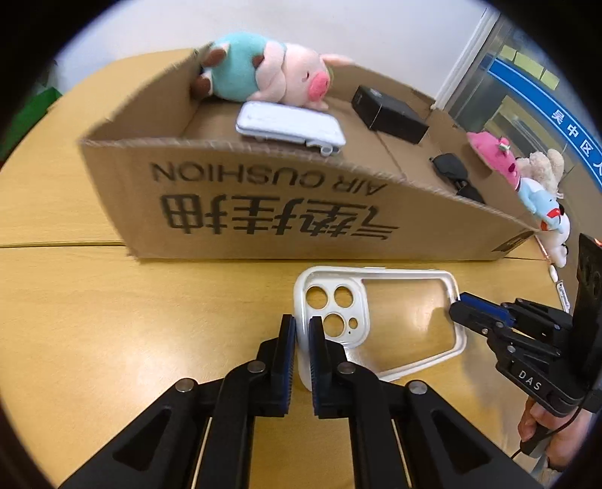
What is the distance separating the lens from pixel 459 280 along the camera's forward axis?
8.02 inches

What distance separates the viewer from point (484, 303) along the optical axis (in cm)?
14.9

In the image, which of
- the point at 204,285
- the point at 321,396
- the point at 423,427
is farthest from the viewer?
the point at 204,285

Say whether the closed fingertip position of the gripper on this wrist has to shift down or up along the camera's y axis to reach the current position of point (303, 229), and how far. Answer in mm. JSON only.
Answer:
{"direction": "up", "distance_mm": 50}

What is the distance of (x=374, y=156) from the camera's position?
9.71 inches

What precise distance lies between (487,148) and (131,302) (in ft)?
2.167

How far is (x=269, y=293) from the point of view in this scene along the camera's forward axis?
0.451 ft

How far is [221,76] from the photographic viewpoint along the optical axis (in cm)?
17.5

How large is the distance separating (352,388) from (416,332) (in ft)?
0.368

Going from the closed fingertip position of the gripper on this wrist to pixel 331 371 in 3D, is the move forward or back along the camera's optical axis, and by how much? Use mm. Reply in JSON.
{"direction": "back", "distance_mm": 54}

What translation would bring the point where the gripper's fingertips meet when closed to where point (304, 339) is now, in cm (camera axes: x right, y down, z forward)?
(0.1, 1.0, -0.7)

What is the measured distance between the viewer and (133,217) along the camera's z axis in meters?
0.084

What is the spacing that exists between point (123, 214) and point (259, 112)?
158mm

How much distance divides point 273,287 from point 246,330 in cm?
3.1

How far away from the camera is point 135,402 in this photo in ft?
0.270

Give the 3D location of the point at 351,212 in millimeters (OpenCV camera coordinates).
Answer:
(23, -22, 105)

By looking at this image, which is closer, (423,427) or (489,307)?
(423,427)

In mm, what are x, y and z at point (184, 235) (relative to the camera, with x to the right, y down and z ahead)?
(-59, -12, 105)

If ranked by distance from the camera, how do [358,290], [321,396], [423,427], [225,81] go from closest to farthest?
1. [423,427]
2. [321,396]
3. [358,290]
4. [225,81]

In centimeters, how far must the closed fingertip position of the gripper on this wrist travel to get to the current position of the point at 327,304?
2.1

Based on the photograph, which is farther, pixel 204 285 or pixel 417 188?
pixel 204 285

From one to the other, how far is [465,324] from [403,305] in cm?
6.2

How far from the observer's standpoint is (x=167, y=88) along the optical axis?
0.111 m

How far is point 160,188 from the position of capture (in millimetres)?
73

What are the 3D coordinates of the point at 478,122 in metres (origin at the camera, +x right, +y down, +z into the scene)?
(0.726, -0.567, 0.622)

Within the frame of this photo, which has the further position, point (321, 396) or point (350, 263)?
point (350, 263)

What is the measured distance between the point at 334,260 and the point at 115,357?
0.512 ft
